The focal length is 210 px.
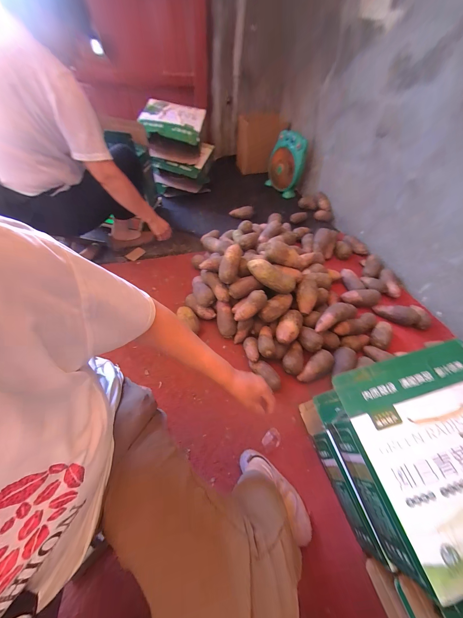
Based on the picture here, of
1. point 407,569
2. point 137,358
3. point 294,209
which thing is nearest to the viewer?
point 407,569

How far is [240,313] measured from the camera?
78.6cm

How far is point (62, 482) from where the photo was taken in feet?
0.645

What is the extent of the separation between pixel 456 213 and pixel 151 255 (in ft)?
4.350

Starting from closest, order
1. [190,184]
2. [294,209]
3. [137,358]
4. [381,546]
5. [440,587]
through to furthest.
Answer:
[440,587]
[381,546]
[137,358]
[190,184]
[294,209]

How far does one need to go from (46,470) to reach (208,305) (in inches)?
28.19

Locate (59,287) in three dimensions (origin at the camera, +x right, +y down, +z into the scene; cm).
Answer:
(-13.7, -1.7, 17.1)

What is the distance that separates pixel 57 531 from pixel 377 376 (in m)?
0.572

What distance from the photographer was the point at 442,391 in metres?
0.454

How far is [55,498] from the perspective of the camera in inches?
7.60

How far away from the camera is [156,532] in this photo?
265 mm

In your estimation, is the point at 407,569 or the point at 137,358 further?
the point at 137,358

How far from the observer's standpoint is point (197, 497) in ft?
0.961

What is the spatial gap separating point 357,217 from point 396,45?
2.173ft

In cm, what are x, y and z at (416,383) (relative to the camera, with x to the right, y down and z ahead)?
(40.5, 16.2, 47.0)

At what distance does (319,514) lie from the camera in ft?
1.902

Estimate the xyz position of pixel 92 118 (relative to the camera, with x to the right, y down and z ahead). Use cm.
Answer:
(-41.2, -56.6, 63.9)

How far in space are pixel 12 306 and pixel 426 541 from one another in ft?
2.152

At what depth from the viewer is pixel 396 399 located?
46.1 cm

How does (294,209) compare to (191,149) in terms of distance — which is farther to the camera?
(294,209)

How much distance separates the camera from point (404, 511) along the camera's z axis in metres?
0.386

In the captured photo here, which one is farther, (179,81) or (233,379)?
(179,81)

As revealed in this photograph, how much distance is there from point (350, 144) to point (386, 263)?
66.4 centimetres
